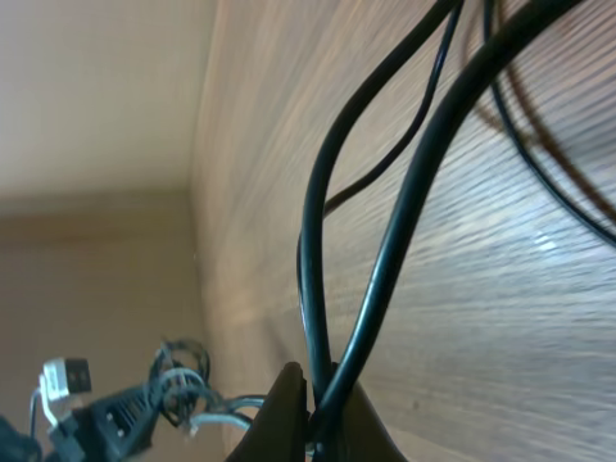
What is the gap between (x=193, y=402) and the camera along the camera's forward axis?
454 mm

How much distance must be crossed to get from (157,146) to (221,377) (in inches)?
19.31

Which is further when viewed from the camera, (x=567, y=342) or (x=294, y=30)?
(x=294, y=30)

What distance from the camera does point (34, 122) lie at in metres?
0.708

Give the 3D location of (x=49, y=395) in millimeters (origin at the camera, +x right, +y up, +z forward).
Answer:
(-270, -172, 439)

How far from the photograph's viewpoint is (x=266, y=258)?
1.428ft

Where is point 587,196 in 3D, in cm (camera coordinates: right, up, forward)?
(7.9, 1.0, 11.4)

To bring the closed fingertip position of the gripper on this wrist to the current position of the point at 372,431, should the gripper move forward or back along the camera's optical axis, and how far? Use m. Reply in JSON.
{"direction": "back", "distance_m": 0.032}

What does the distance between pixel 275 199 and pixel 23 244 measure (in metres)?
0.852

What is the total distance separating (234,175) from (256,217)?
101 mm

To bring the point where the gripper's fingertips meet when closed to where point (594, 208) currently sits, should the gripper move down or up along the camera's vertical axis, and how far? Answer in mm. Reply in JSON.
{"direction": "up", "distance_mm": 41}

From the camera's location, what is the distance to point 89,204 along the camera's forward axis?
103.1 cm

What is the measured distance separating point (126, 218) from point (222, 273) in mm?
482

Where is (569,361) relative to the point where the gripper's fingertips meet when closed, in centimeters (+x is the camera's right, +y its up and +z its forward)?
(7.7, -0.5, 2.9)

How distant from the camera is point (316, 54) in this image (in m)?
0.269

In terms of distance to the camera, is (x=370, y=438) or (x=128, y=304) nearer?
(x=370, y=438)

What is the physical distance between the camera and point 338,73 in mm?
245

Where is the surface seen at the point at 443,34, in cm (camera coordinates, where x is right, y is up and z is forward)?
(5.3, 7.7, 15.9)

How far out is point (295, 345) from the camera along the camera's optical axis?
14.65 inches

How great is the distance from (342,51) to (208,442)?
0.970 meters

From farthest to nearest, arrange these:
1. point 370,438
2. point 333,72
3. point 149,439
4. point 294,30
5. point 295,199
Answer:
1. point 149,439
2. point 295,199
3. point 294,30
4. point 333,72
5. point 370,438

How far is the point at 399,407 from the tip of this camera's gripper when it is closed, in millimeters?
145

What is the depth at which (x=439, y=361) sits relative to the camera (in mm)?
183

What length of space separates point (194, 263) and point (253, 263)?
0.625 meters

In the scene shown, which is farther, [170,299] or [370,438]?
[170,299]

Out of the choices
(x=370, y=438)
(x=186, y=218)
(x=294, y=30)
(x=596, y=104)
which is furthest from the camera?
(x=186, y=218)

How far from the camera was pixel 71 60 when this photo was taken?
0.587 m
